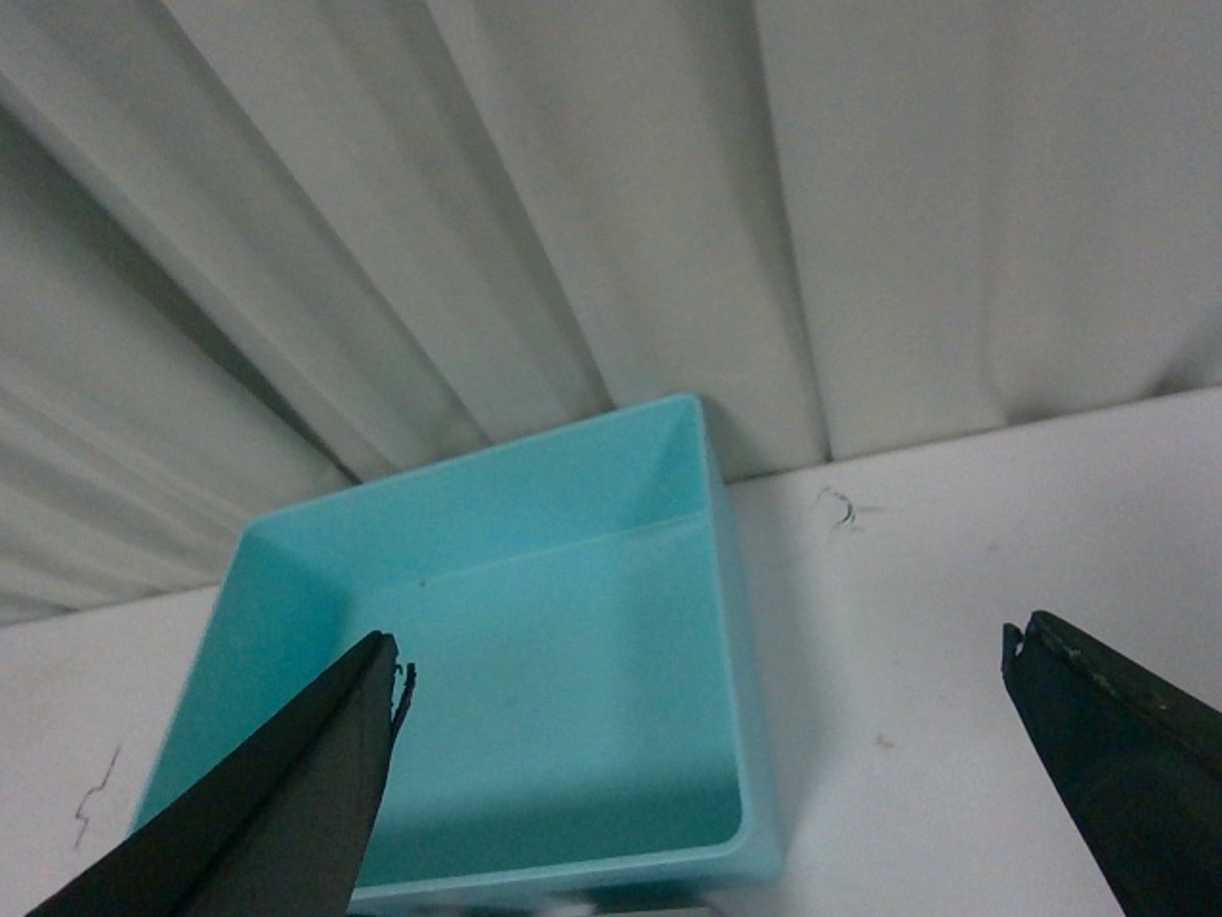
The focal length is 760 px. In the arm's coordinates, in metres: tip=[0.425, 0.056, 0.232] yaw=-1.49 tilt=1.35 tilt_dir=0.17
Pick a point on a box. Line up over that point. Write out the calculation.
Box: at (718, 572)
Going straight down, the gripper lands: below the picture
Error right in the picture ≈ -0.031 m
Error up in the picture ≈ 0.160 m
Picture right, in the arm's axes = (cos(yaw), sin(yaw)) = (cos(-1.49), sin(-1.49)) = (0.081, -0.997)
Picture up, in the arm's axes = (-sin(yaw), cos(yaw)) = (0.997, 0.081)
Move = error right × picture right + error up × picture up = -0.031 × (0.081, -0.997) + 0.160 × (0.997, 0.081) = (0.157, 0.044) m
Target = tip + move = (0.425, 0.056) + (0.157, 0.044) = (0.582, 0.100) m
Distance to move = √(0.157² + 0.044²) = 0.163 m
Lined up before the move (within 0.02 m)? 0.163 ≥ 0.02, so no
